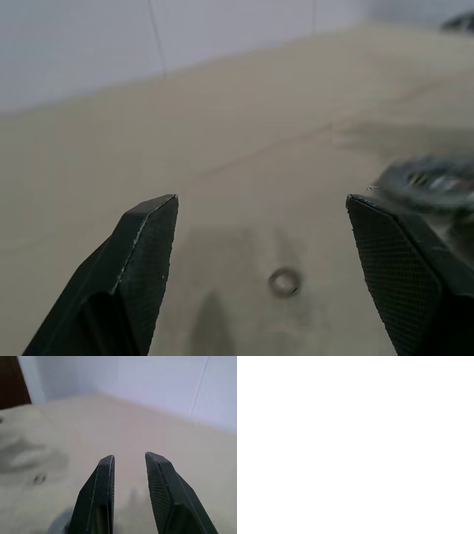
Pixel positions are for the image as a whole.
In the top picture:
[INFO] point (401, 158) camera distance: 10.7 inches
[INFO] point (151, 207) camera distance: 3.3 inches
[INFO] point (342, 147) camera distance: 12.0 inches
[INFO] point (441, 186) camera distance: 8.7 inches
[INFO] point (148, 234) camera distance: 2.9 inches
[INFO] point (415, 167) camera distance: 10.0 inches
